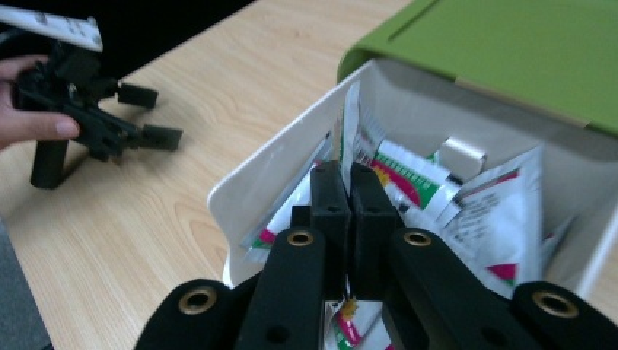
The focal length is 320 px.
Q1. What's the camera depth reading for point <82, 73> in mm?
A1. 271 mm.

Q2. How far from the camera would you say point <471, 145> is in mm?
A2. 180 mm.

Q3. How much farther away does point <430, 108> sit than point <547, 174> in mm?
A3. 29 mm.

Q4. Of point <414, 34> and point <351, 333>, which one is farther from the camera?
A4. Point <414, 34>.

